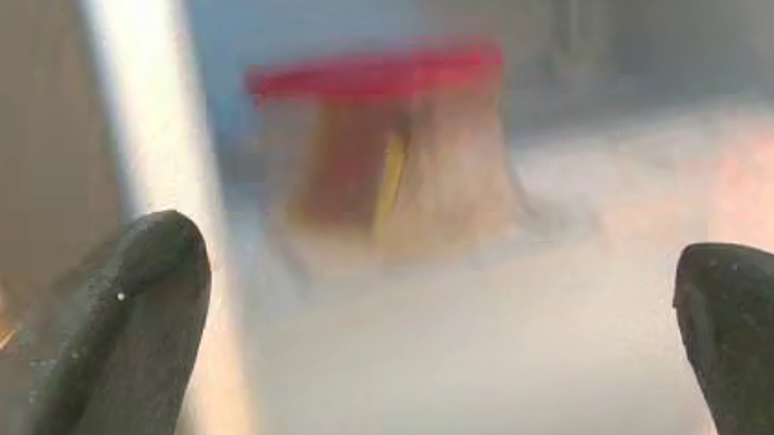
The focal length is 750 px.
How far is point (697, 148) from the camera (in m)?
0.40
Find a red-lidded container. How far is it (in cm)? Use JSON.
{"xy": [386, 146], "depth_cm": 25.2}
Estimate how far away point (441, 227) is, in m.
0.28
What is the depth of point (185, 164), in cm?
11.4
